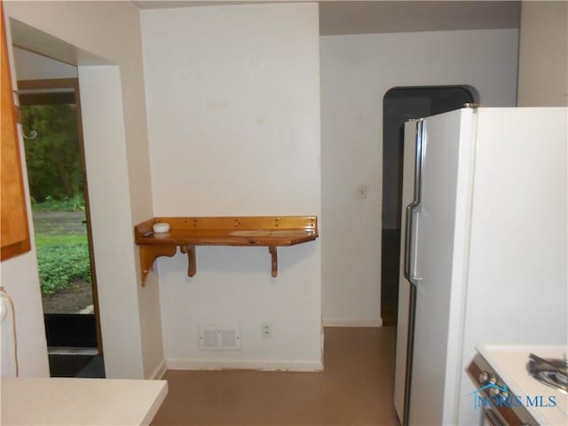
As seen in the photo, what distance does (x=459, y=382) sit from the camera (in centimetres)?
146

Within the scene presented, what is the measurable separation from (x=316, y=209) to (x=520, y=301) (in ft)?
4.33

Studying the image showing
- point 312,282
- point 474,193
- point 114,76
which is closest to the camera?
point 474,193

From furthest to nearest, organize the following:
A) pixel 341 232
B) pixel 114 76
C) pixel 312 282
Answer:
pixel 341 232, pixel 312 282, pixel 114 76

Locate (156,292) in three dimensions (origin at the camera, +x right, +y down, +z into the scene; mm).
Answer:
(-855, 533, 2658)

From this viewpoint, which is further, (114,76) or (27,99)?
(27,99)

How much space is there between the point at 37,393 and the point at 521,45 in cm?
260

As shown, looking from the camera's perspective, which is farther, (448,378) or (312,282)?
(312,282)

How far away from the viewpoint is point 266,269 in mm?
2631

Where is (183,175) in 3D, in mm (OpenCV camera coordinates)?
(-653, -245, 2566)

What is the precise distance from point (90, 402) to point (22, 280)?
2.01 ft

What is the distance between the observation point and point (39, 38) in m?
1.65

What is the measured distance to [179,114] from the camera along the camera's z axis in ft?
8.21

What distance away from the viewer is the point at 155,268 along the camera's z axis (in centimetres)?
266

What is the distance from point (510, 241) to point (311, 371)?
1735 mm

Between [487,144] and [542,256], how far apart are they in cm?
45

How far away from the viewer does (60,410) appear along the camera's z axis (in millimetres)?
968

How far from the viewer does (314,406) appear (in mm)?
2328

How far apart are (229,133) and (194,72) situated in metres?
0.43

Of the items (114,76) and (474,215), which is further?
(114,76)

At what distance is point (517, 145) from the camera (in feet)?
4.43

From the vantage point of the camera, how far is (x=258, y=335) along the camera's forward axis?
2.70 metres

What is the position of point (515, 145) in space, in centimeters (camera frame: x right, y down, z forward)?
(79, -23, 135)
